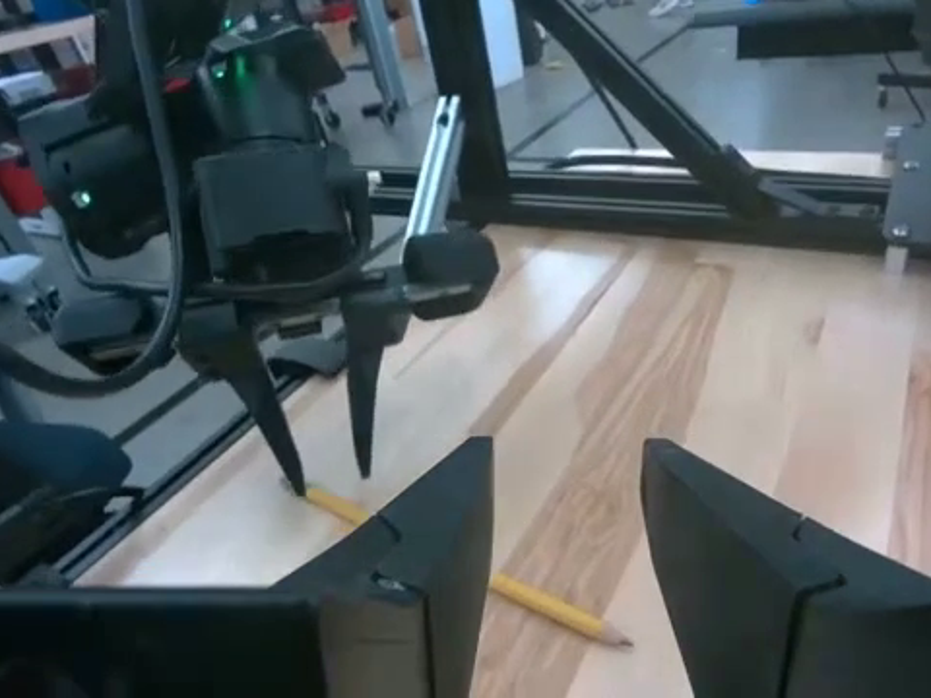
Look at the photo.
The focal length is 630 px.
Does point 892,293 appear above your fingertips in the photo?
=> yes
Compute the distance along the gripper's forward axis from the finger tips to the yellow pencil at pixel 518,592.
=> about 3.9 in
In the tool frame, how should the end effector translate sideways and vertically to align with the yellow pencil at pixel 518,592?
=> left: 0.3 in and down: 4.6 in
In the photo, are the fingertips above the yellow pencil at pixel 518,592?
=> yes
